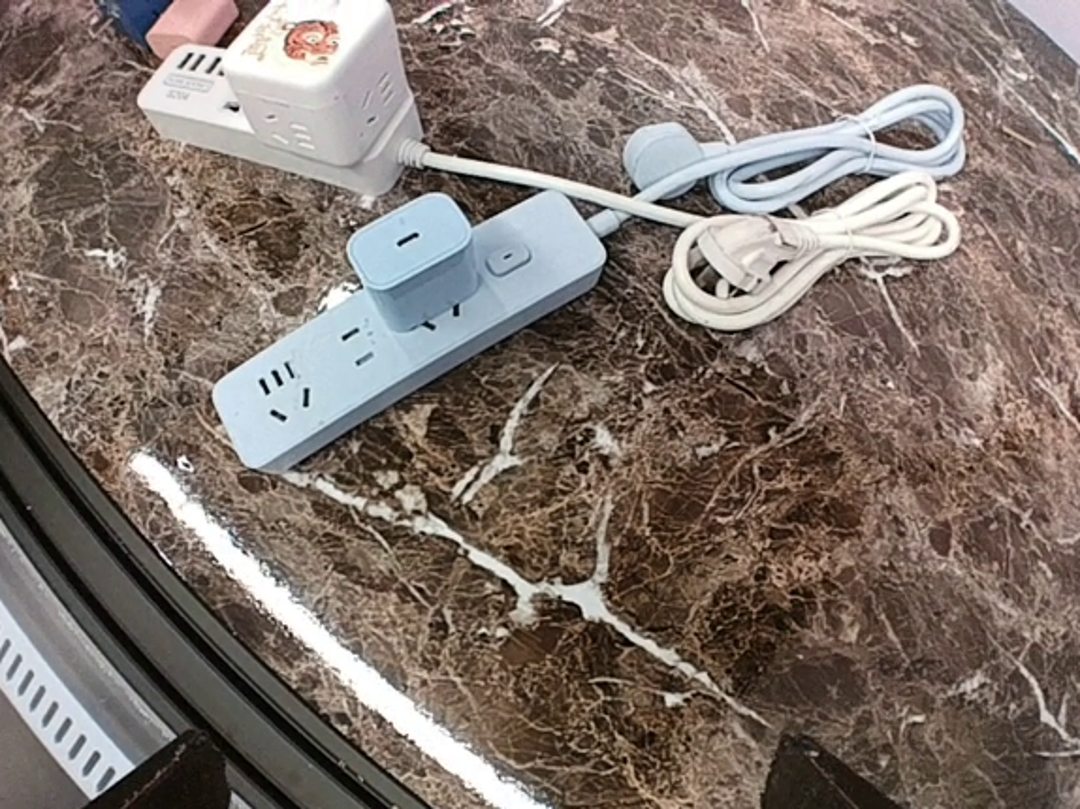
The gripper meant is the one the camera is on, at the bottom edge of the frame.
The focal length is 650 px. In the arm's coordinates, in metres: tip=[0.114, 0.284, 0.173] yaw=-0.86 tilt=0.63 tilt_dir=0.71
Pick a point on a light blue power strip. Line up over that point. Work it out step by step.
Light blue power strip: pixel (452, 286)
Spot straight below the gripper: (498, 653)
Error right in the image ≈ -0.017 m
Error up in the image ≈ 0.138 m
Image right, in the arm's axes = (cos(yaw), sin(yaw)) = (cos(-0.86), sin(-0.86)) = (0.652, -0.758)
Image up, in the arm's axes = (-sin(yaw), cos(yaw)) = (0.758, 0.652)
Move = error right * image right + error up * image up = -0.017 * (0.652, -0.758) + 0.138 * (0.758, 0.652) = (0.094, 0.103) m
Target = tip + move = (0.114, 0.284) + (0.094, 0.103) = (0.208, 0.387) m
Distance to move = sqrt(0.094^2 + 0.103^2) = 0.139 m
Lined up before moving (within 0.02 m)? 0.139 >= 0.02, so no
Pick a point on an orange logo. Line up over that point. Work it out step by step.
Orange logo: pixel (311, 42)
Spot straight below the gripper: (498, 653)
Error right in the image ≈ -0.072 m
Error up in the image ≈ 0.228 m
Image right, in the arm's axes = (cos(yaw), sin(yaw)) = (cos(-0.86), sin(-0.86)) = (0.652, -0.758)
Image up, in the arm's axes = (-sin(yaw), cos(yaw)) = (0.758, 0.652)
Move = error right * image right + error up * image up = -0.072 * (0.652, -0.758) + 0.228 * (0.758, 0.652) = (0.126, 0.203) m
Target = tip + move = (0.114, 0.284) + (0.126, 0.203) = (0.240, 0.487) m
Distance to move = sqrt(0.126^2 + 0.203^2) = 0.239 m
Lined up before moving (within 0.02 m)? 0.239 >= 0.02, so no
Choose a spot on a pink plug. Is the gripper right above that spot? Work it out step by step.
Pink plug: pixel (194, 27)
Spot straight below the gripper: (498, 653)
Error right in the image ≈ -0.176 m
Error up in the image ≈ 0.332 m
Image right, in the arm's axes = (cos(yaw), sin(yaw)) = (cos(-0.86), sin(-0.86)) = (0.652, -0.758)
Image up, in the arm's axes = (-sin(yaw), cos(yaw)) = (0.758, 0.652)
Move = error right * image right + error up * image up = -0.176 * (0.652, -0.758) + 0.332 * (0.758, 0.652) = (0.137, 0.350) m
Target = tip + move = (0.114, 0.284) + (0.137, 0.350) = (0.251, 0.634) m
Distance to move = sqrt(0.137^2 + 0.350^2) = 0.376 m
Lined up (within 0.02 m)? 0.376 >= 0.02, so no
